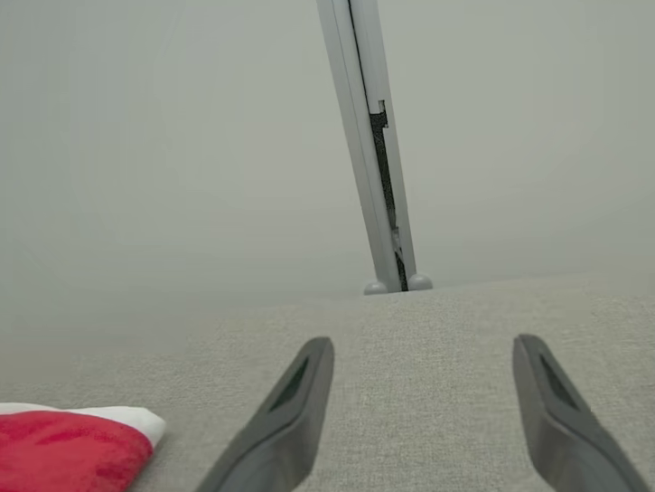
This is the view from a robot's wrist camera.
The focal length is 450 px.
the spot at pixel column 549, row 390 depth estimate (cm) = 7.8
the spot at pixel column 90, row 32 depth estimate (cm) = 59.7
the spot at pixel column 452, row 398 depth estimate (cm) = 25.0
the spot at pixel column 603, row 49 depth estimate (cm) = 47.9
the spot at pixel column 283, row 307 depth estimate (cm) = 42.8
